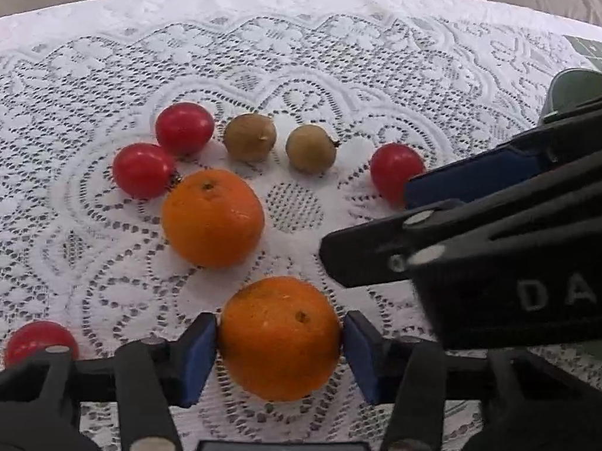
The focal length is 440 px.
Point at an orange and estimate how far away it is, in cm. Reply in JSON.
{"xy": [279, 327], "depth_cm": 13.6}
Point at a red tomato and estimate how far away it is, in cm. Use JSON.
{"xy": [184, 126], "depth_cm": 22.9}
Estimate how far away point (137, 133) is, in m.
0.251
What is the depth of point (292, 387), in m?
0.137
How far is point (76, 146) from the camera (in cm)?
24.0
